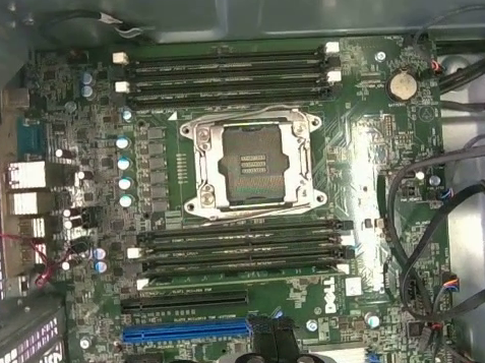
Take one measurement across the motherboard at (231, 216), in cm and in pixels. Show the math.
True span ≈ 25.8 cm
Endpoints: (21, 226), (386, 210)
Span in the image = √((386 − 21)² + (226 − 210)²) = 365 px
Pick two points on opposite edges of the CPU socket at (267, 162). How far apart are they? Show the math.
True span ≈ 8.3 cm
Endpoints: (195, 168), (310, 160)
Span in the image = √((310 − 195)² + (168 − 160)²) = 115 px
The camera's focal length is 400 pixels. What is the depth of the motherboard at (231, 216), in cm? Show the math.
Depth = focal length × true span / span in the image = 400 × 25.8 / 365 = 28.3 cm
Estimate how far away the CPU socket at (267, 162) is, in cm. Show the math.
Depth = focal length × true span / span in the image = 400 × 8.3 / 115 = 28.9 cm
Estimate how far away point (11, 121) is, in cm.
26.7
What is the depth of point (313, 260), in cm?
29.2
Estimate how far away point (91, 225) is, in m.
0.285
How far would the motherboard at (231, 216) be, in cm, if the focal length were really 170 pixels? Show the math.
Depth = focal length × true span / span in the image = 170 × 25.8 / 365 = 12.0 cm
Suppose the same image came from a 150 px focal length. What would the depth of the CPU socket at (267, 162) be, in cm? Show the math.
Depth = focal length × true span / span in the image = 150 × 8.3 / 115 = 10.8 cm
